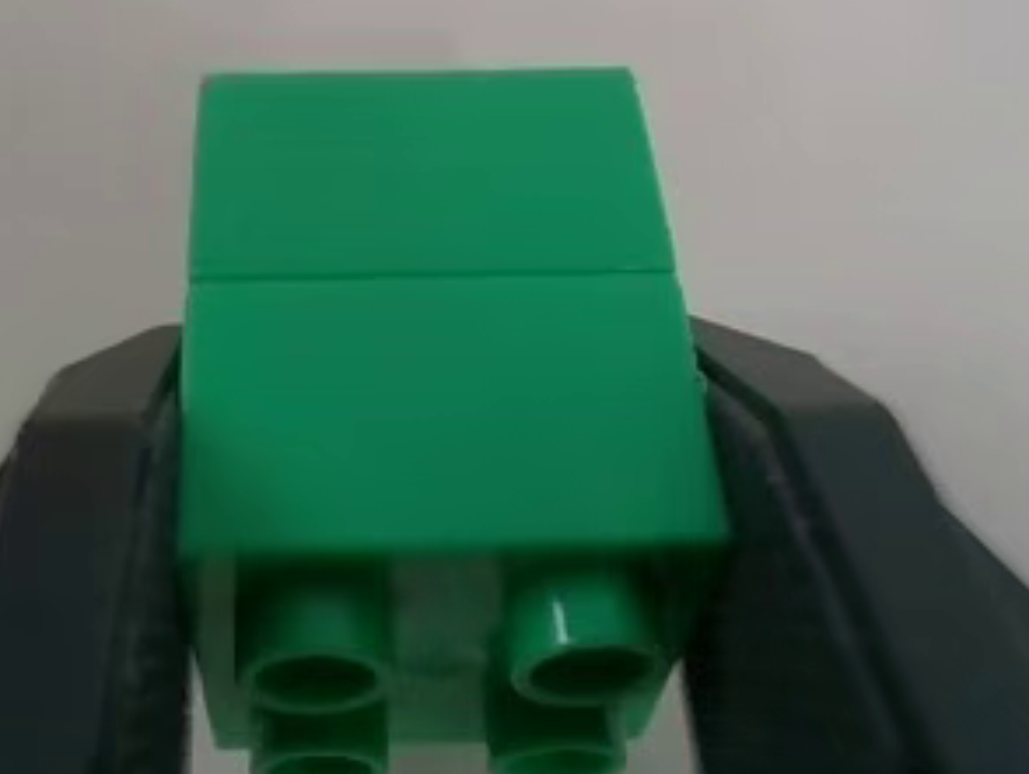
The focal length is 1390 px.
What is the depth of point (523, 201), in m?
0.089
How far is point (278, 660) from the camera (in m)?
0.077
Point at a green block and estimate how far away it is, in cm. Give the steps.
Position in the image: (456, 513)
Opposite edges: (184, 438), (702, 425)
Apparent size = √((702 − 184)² + (438 − 425)²) = 518 px
True size ≈ 3.0 cm
Depth = focal length × true size / apparent size = 1390 × 3.0 / 518 = 8.1 cm
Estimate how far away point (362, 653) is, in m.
0.076
